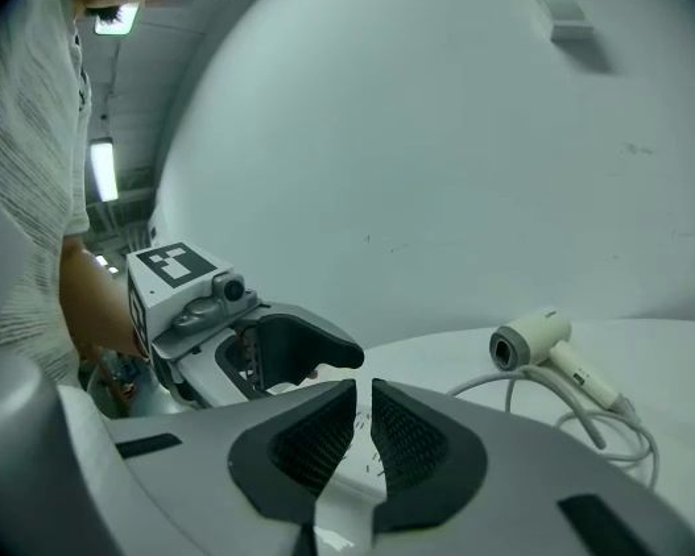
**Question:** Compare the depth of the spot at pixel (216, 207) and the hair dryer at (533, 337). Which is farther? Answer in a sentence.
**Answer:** The spot at pixel (216, 207) is further away.

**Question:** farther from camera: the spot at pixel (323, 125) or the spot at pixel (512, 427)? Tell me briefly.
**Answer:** Looks like the spot at pixel (323, 125).

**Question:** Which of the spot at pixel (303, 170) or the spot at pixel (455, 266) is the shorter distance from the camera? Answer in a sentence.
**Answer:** Pretty sure it's the spot at pixel (455, 266).

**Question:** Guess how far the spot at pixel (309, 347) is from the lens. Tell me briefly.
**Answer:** 18.7 cm from the camera.

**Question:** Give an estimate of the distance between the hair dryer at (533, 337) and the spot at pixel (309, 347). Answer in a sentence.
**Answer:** My estimate is 28.1 cm.

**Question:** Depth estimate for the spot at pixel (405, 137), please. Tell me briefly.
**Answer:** 33.6 cm.

